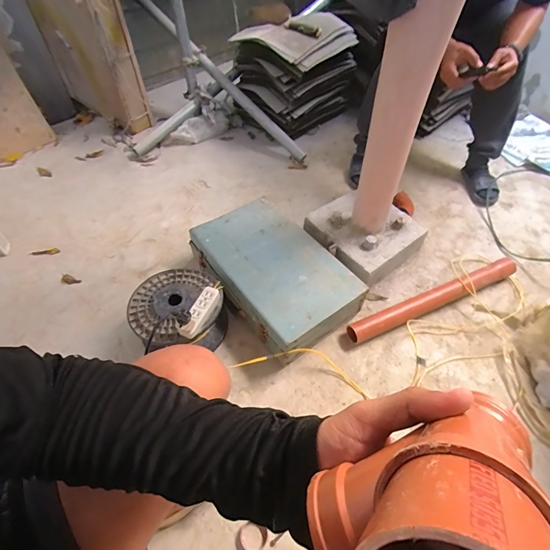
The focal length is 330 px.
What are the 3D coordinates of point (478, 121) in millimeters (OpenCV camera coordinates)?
(773, -582, 1258)

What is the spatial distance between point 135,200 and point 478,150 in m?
1.360

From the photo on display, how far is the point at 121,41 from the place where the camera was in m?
1.231

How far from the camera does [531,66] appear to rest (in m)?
1.751

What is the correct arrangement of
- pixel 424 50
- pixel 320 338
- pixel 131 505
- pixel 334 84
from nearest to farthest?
pixel 131 505
pixel 424 50
pixel 320 338
pixel 334 84

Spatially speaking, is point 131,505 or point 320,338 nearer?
point 131,505

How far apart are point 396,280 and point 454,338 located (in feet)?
0.800

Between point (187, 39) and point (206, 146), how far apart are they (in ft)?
1.340

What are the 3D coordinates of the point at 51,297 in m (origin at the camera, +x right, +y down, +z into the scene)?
(-0.683, 0.070, 1.013)

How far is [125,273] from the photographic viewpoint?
107.9cm

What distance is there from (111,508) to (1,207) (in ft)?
4.532

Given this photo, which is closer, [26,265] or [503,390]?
[503,390]

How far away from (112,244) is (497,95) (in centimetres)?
146.1

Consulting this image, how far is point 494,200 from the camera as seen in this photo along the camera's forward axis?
131.6 centimetres

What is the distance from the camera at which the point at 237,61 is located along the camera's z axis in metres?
1.437

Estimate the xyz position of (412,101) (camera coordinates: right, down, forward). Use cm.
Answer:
(30.7, -38.7, 73.7)

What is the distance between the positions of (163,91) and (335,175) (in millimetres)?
1147

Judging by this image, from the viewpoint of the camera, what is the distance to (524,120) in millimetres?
1711

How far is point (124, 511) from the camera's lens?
0.355 m

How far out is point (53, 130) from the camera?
153.0 cm

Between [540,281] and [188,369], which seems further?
[540,281]

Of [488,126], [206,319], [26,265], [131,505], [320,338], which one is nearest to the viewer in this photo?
[131,505]

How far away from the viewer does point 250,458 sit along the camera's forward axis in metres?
0.243
